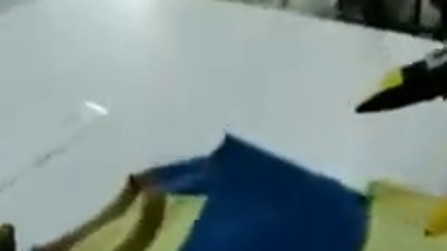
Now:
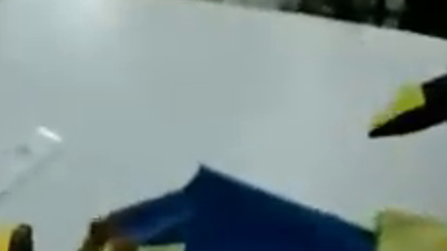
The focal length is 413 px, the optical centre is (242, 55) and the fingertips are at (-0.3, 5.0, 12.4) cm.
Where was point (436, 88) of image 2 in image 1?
[414, 71]
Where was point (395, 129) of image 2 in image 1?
[379, 105]
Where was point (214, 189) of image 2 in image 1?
[237, 153]
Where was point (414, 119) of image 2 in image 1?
[395, 97]
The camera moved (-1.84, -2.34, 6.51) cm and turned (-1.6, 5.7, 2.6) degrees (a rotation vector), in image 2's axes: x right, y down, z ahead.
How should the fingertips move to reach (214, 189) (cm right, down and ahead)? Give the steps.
In image 1: (237, 153)
Lens distortion: small
Corrected for the turn = (237, 153) rotated by (1.6, -5.7, -2.6) degrees = (200, 142)
Shift in y = 142 - 189 = -47 px
Pixels from centre = 142 - 55 = 87 px
Depth = (focal length * move down - pixels from centre * move ahead) / shift = (413 * (-2.34) - 87 * 6.51) / (-47) = (-966.42 - 566.37) / (-47) = -1532.79 / (-47) = 32.6 cm
Right of the camera: about -2.3 cm
Down from the camera: about 10.9 cm
From the fingertips = (right, down, depth) - fingertips = (-2.3, 10.9, 32.6) - (-0.3, 5.0, 12.4) = (-2.0, 5.9, 20.2) cm
Would closing now pinch that exact spot? no
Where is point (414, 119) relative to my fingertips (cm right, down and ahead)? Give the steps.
In image 1: (395, 97)
Lens distortion: significant, but it mostly cancels in the depth
Corrected for the turn = (395, 97) rotated by (1.6, -5.7, -2.6) degrees = (351, 78)
Shift in x = 351 - 414 = -63 px
Pixels from centre = 351 - 242 = 109 px
Depth = (focal length * move right - pixels from centre * move ahead) / shift = (413 * (-1.84) - 109 * 6.51) / (-63) = (-759.92 - 709.59) / (-63) = -1469.51 / (-63) = 23.3 cm
Right of the camera: about 10.4 cm
Down from the camera: about 3.9 cm
From the fingertips = (right, down, depth) - fingertips = (10.4, 3.9, 23.3) - (-0.3, 5.0, 12.4) = (10.7, -1.1, 10.9) cm
Would closing now pinch that exact spot? no
